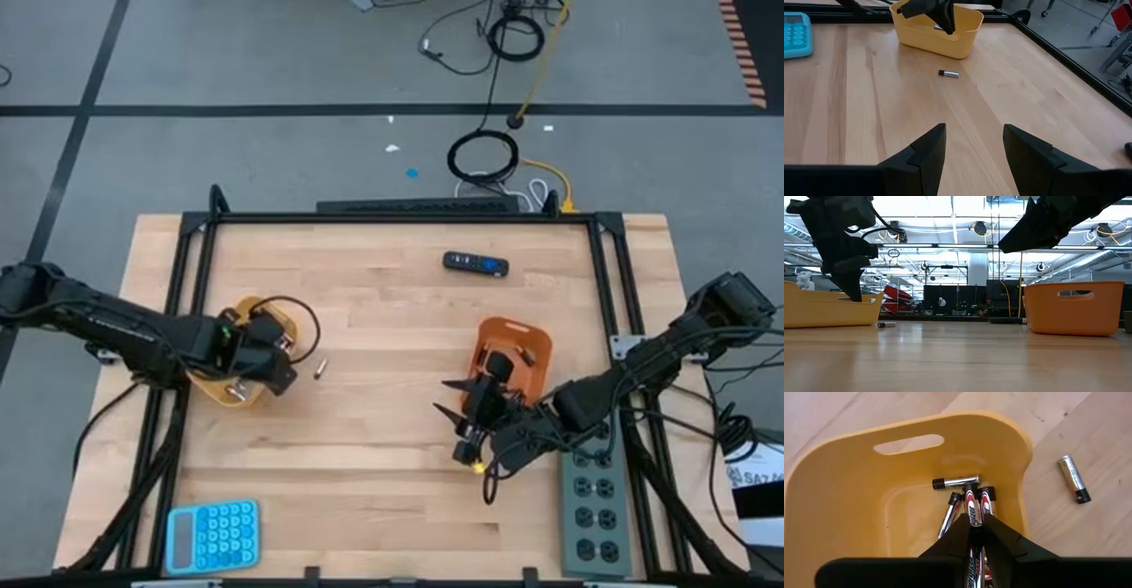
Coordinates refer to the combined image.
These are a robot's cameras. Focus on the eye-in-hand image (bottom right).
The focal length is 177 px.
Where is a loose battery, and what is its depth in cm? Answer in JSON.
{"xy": [1073, 478], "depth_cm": 15.1}
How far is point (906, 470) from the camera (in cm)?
15.5
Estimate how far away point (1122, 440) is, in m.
0.15
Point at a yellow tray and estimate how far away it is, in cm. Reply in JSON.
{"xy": [849, 495], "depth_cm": 14.1}
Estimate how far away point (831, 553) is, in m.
0.13
